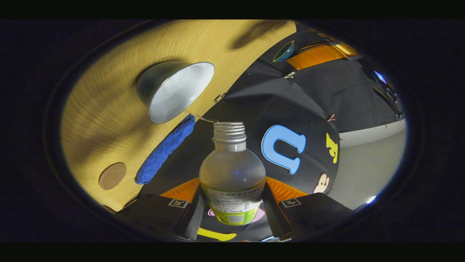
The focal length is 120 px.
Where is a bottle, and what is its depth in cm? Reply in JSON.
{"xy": [231, 175], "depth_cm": 9.4}
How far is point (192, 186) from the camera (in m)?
0.114
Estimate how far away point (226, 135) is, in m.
0.099
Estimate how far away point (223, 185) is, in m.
0.093
